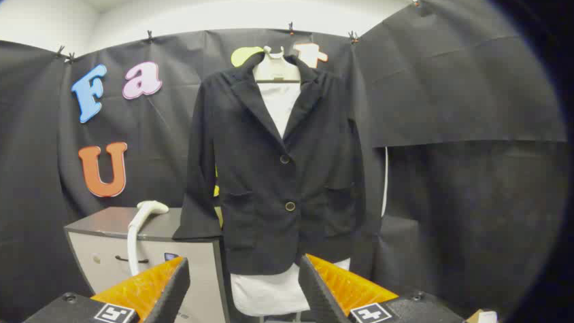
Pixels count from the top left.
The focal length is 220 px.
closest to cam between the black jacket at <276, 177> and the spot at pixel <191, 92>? The black jacket at <276, 177> is the nearer one.
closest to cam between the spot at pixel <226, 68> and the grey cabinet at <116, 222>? The grey cabinet at <116, 222> is the nearer one.
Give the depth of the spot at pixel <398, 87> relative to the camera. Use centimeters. About 85.7 centimeters from the camera.
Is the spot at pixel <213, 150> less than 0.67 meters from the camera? Yep.
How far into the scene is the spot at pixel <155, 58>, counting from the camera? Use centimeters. 81.9 centimeters.
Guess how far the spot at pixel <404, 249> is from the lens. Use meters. About 0.918 meters.
